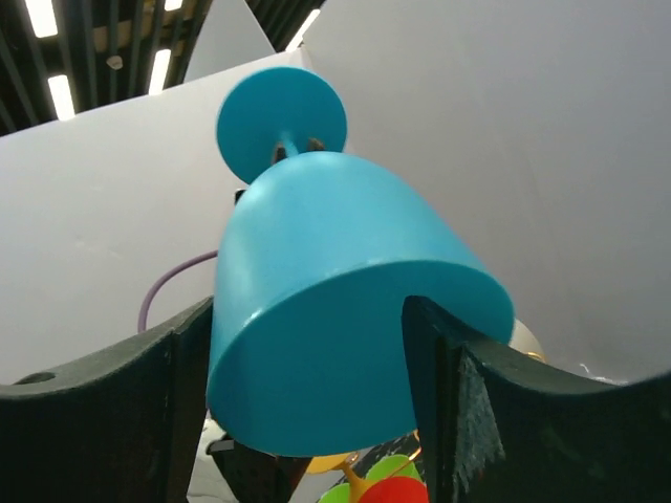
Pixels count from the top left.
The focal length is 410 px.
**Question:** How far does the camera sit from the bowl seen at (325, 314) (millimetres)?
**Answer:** 112 mm

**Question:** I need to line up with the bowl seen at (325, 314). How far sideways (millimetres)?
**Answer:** 5 mm right

